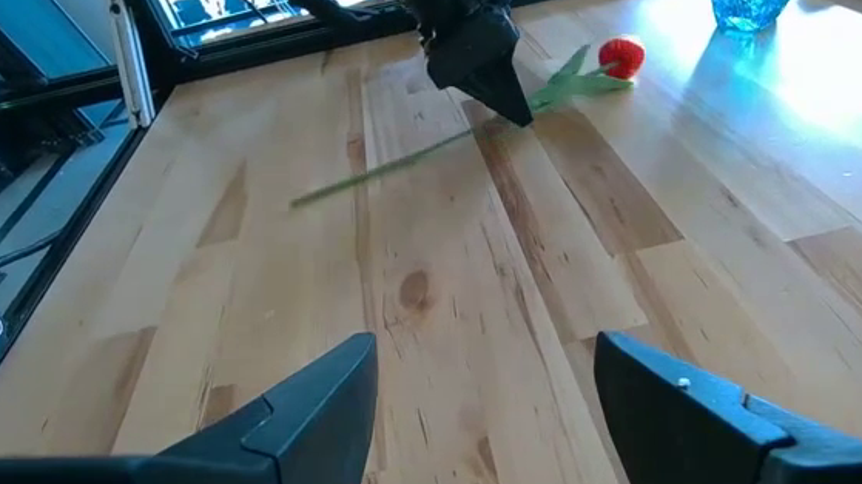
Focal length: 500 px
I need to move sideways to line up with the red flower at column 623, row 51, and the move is 13 centimetres right.
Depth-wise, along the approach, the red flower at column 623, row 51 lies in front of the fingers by 36 centimetres.
